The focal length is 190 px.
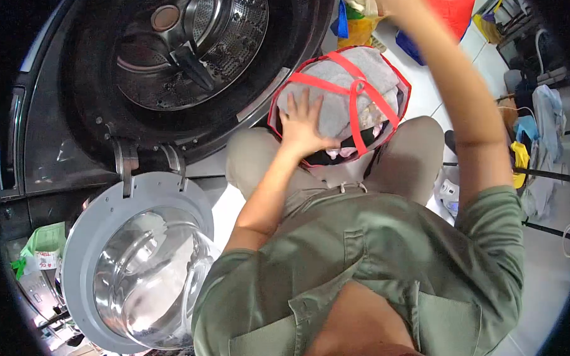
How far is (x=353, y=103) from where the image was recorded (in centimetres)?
36.7

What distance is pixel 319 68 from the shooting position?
413 millimetres

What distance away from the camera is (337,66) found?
0.388 m

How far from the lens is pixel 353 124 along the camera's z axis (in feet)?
1.309

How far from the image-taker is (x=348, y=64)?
1.230 ft

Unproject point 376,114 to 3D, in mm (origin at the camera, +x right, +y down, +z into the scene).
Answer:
(231, -165, 434)

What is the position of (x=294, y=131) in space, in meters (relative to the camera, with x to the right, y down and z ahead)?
(0.020, -0.099, 0.404)

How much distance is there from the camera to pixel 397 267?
0.558 feet

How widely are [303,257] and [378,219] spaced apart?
0.113m

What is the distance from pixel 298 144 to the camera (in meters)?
0.395

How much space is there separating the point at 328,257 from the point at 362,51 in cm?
48.2

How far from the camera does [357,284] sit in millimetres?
180

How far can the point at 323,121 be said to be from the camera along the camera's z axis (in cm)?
40.4

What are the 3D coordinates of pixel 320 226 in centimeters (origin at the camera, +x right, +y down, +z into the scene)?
(5.0, 6.8, 26.3)

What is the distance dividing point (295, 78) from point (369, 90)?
17.9 cm
